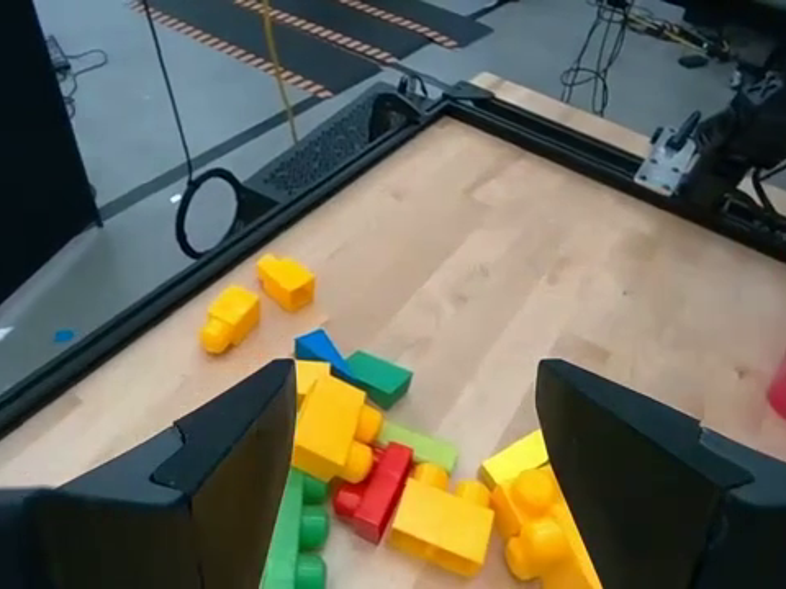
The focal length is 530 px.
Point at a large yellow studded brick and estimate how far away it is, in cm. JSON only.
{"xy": [339, 424], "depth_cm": 36.7}
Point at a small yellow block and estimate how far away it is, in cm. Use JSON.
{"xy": [289, 280], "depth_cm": 49.1}
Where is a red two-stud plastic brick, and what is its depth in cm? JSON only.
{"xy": [365, 499], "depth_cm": 36.1}
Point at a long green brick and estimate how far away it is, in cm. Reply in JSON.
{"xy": [434, 450], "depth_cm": 40.8}
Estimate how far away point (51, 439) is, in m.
0.394
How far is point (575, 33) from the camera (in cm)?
329.8
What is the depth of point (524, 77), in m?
2.815
